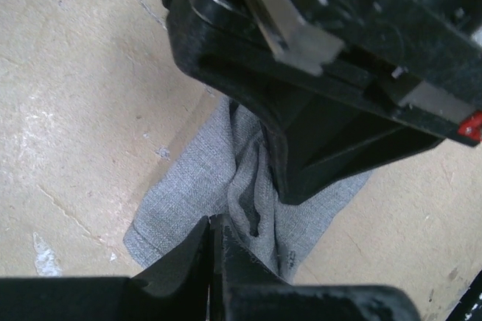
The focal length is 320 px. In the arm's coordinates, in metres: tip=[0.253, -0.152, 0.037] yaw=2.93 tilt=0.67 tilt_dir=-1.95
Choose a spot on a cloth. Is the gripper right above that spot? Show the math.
Cloth: pixel (215, 182)
Where the gripper would land: (214, 212)
Offset right in the picture ≈ 0.001 m
Offset up in the picture ≈ 0.016 m
Picture right, in the arm's axes = (cos(yaw), sin(yaw)) = (cos(2.93), sin(2.93)) = (-0.978, 0.210)
Picture up, in the arm's axes = (-sin(yaw), cos(yaw)) = (-0.210, -0.978)
Move = offset right · picture right + offset up · picture up = 0.001 · (-0.978, 0.210) + 0.016 · (-0.210, -0.978) = (-0.004, -0.015) m
Target = tip + move = (0.253, -0.152) + (-0.004, -0.015) = (0.249, -0.167) m
Length of the move = √((-0.004)² + (-0.015)²) = 0.016 m
Lined up (within 0.02 m)? 0.016 < 0.02, so yes
